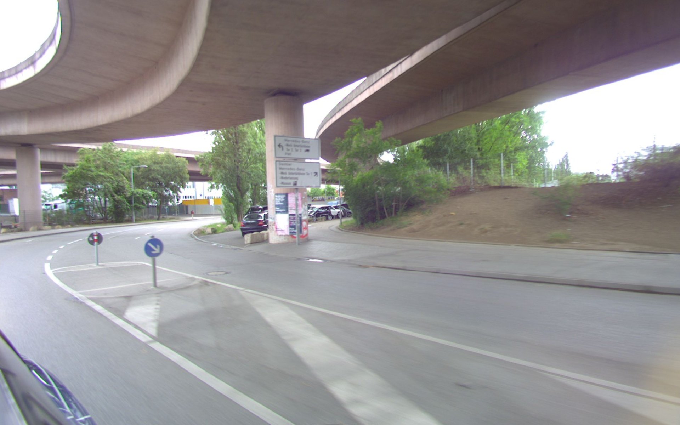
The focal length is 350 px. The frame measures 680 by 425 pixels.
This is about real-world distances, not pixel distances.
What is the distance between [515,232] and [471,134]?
24.8 metres

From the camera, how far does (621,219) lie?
12.8 m

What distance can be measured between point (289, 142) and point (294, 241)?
462 centimetres

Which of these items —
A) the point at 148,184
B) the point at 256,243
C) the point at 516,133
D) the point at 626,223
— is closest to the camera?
the point at 626,223

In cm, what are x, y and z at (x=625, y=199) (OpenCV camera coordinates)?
(1153, -44, 1401)

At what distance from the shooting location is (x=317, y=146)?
16.5m

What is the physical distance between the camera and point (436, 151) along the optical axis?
3493 centimetres

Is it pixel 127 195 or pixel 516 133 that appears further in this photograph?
pixel 127 195

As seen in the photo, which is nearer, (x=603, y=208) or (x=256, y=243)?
(x=603, y=208)

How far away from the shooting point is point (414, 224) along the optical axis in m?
19.0

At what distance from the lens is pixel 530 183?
2112 cm

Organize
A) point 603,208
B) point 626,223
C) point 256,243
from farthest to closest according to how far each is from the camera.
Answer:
point 256,243 → point 603,208 → point 626,223

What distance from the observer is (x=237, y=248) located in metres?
17.0

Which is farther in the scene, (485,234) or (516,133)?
(516,133)

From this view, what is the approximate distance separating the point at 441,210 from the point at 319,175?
308 inches

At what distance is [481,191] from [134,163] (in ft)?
200

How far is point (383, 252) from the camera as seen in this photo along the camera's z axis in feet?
40.7

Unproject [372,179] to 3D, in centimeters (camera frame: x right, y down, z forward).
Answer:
(240, -199, 2254)

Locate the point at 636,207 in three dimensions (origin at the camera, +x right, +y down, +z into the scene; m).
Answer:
(11.47, -0.17, 13.44)

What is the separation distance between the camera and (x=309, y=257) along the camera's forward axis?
1255 cm

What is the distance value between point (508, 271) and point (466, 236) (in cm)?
690

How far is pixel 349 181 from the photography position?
23.0m

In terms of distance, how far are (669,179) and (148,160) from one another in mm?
65479
